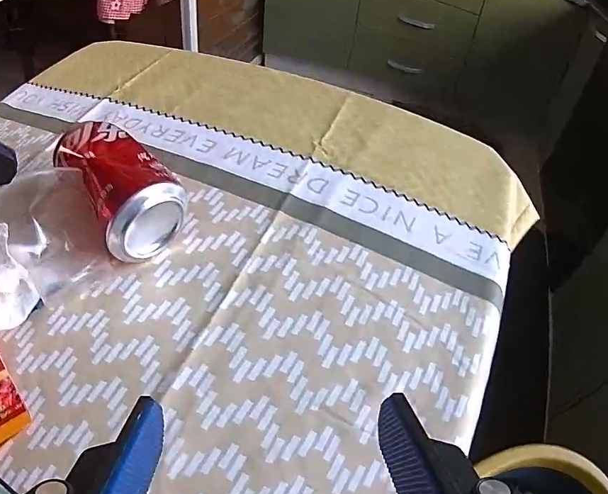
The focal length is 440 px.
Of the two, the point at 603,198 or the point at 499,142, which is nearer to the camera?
the point at 603,198

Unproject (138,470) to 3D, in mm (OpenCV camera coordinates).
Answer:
(-39, 53, 88)

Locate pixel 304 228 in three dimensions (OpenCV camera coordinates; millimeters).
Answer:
(0, -14, 334)

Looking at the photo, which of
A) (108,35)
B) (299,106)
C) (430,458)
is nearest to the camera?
(430,458)

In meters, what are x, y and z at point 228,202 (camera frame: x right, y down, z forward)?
(-0.059, -0.036, 0.343)

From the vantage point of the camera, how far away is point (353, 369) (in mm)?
264

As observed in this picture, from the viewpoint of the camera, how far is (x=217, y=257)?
307 millimetres

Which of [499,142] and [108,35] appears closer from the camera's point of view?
[108,35]

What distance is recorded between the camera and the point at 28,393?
0.223 m

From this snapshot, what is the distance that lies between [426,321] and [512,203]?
0.187m

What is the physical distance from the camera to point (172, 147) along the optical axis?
38.4 cm

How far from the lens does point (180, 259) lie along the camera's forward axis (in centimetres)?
30.3

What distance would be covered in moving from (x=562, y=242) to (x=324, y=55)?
1.232 meters

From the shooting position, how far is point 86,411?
223 mm

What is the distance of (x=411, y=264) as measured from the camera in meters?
0.324

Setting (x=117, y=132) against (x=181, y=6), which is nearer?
(x=117, y=132)

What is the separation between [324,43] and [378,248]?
5.518 feet

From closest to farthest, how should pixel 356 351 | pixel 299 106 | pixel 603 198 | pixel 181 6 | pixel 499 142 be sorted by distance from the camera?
1. pixel 356 351
2. pixel 299 106
3. pixel 603 198
4. pixel 181 6
5. pixel 499 142

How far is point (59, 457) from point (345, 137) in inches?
14.27

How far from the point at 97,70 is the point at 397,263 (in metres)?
0.438

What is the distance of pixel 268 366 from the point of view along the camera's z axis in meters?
0.258

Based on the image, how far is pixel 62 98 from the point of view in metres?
0.435

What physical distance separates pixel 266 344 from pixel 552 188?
58.57 inches
